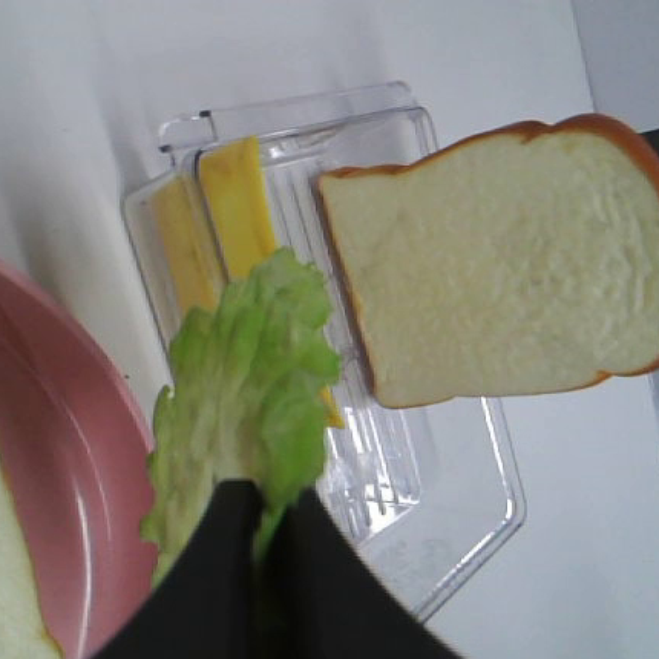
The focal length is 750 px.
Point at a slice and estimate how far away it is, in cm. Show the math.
Position in the image: (518, 261)
Edge pixels: (485, 134), (549, 391)
Apparent size = √((549 − 485)² + (391 − 134)²) = 265 px
Physical size ≈ 10.1 cm
Depth = focal length × physical size ÷ apparent size = 750 × 10.1 ÷ 265 = 28.6 cm
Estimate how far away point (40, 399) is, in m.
0.224
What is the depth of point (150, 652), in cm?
7.2
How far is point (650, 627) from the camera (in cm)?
55.2
